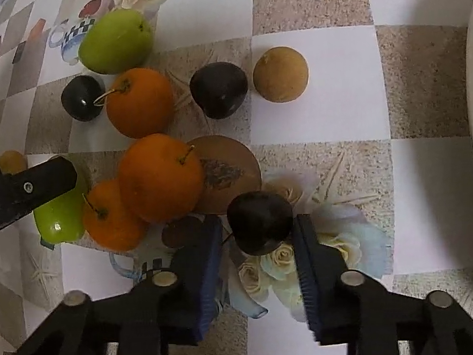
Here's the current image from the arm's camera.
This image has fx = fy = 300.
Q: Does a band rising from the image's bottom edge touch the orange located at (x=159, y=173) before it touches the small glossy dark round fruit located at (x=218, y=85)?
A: yes
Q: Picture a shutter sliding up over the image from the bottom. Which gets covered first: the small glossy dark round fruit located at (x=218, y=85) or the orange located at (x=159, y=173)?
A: the orange
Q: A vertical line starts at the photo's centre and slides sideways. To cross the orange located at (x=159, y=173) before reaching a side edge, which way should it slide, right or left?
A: left
